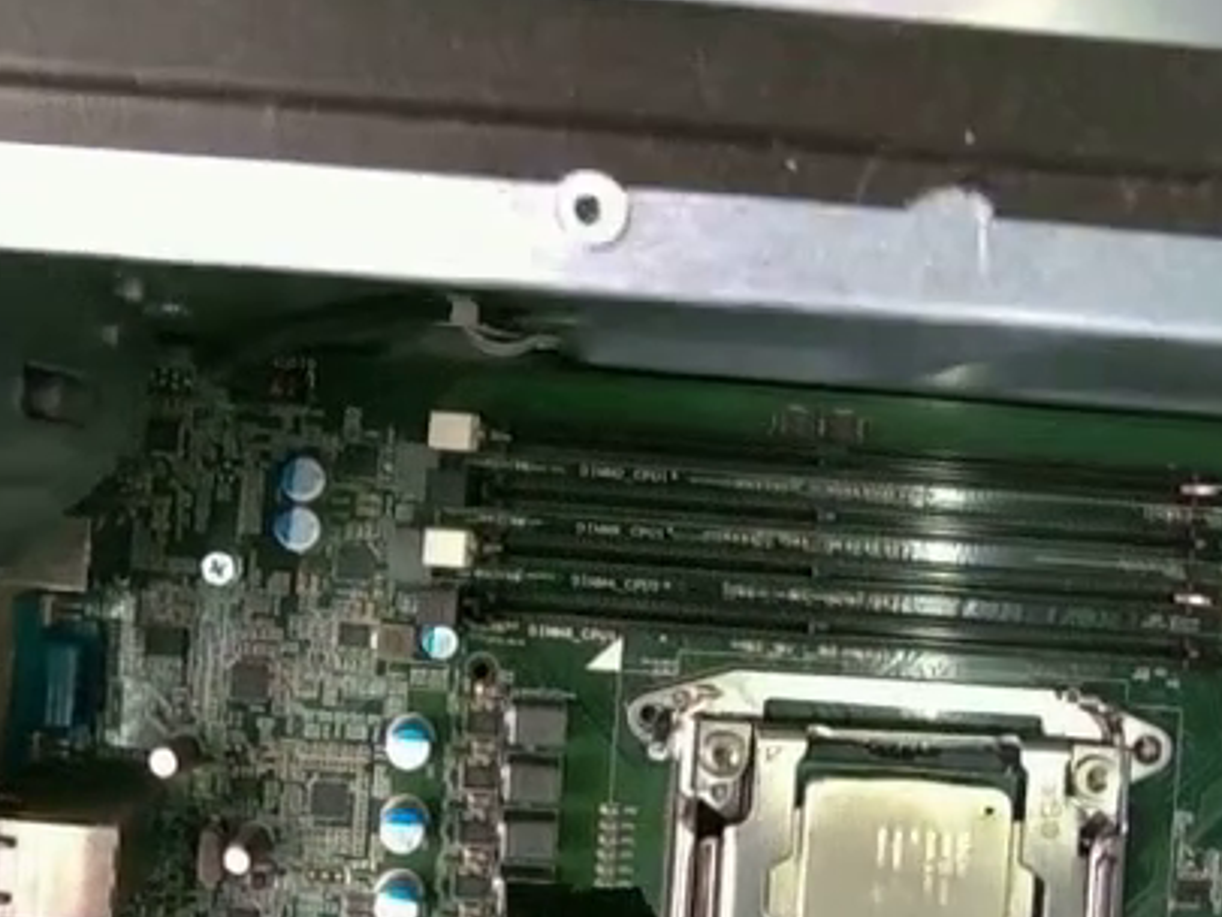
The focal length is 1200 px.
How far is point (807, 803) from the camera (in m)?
0.21
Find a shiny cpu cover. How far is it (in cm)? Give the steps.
Location: (900, 900)
Opposite edges: (768, 890), (1030, 903)
Size in pixels = √((1030 − 768)² + (903 − 890)²) = 262 px
Actual size ≈ 4.9 cm
Distance from the camera = focal length × actual size ÷ size in pixels = 1200 × 4.9 ÷ 262 = 22.4 cm
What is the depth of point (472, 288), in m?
0.08
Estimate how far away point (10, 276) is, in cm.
12.2
